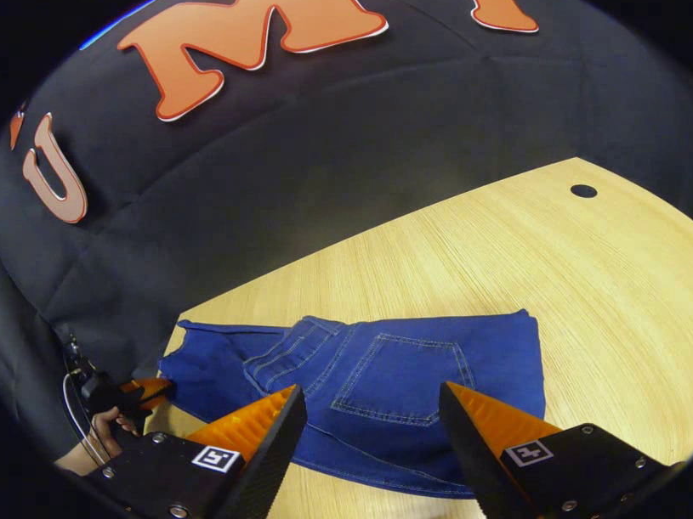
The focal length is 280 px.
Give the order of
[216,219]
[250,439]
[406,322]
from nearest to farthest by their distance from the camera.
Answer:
[250,439]
[406,322]
[216,219]

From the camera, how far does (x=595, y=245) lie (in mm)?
272

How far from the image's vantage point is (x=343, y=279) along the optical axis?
18.69 inches

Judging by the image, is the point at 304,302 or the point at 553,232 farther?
the point at 304,302

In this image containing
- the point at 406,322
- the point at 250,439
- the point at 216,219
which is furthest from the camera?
the point at 216,219

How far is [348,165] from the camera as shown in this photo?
0.43 metres

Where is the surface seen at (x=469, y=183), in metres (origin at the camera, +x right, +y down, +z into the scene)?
(0.247, -0.180, 0.493)

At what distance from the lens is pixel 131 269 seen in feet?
1.66

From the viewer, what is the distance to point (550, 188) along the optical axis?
406 millimetres

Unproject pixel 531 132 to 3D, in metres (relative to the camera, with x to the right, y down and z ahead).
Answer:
(0.360, -0.299, 0.395)

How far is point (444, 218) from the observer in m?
0.48

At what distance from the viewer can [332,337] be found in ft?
1.14

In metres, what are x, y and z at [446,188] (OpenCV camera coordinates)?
(0.197, -0.162, 0.500)

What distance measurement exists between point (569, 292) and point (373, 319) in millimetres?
272

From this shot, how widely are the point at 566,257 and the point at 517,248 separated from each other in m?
0.08

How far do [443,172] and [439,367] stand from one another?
39.3 cm

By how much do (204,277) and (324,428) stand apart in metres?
0.48

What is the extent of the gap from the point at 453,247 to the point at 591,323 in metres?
0.25

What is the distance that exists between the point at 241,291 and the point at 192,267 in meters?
0.13

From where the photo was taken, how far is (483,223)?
0.42 m

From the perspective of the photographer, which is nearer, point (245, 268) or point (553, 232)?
point (553, 232)

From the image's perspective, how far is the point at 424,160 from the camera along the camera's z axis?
1.458 ft

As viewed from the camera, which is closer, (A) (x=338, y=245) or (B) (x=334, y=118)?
(B) (x=334, y=118)
